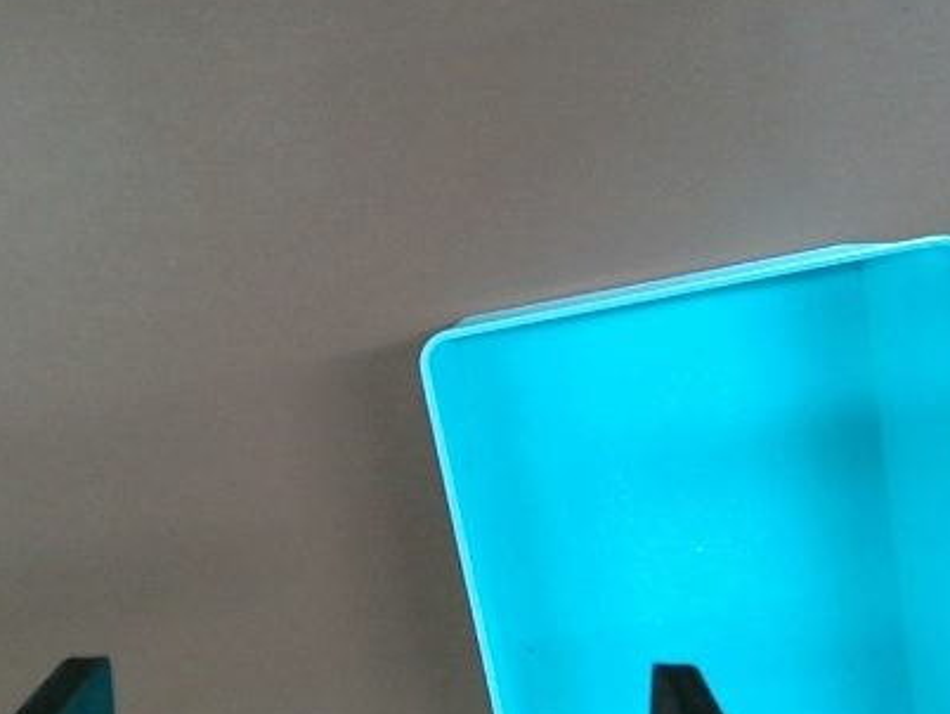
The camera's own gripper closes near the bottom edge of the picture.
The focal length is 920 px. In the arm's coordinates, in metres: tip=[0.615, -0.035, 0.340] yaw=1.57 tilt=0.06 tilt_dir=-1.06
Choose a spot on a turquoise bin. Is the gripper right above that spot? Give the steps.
Turquoise bin: pixel (724, 471)
Spot straight below the gripper: (456, 380)
Error right in the image ~ 0.146 m
Error up in the image ~ -0.060 m
Image right, in the arm's axes = (cos(yaw), sin(yaw)) = (cos(1.57), sin(1.57)) = (0.001, 1.000)
Image up, in the arm's axes = (-sin(yaw), cos(yaw)) = (-1.000, 0.001)
Move = error right * image right + error up * image up = 0.146 * (0.001, 1.000) + (-0.060) * (-1.000, 0.001) = (0.060, 0.146) m
Target = tip + move = (0.615, -0.035) + (0.060, 0.146) = (0.675, 0.111) m
Length of the move = sqrt(0.060**2 + 0.146**2) = 0.158 m
Lined up (within 0.02 m)? 0.158 >= 0.02, so no
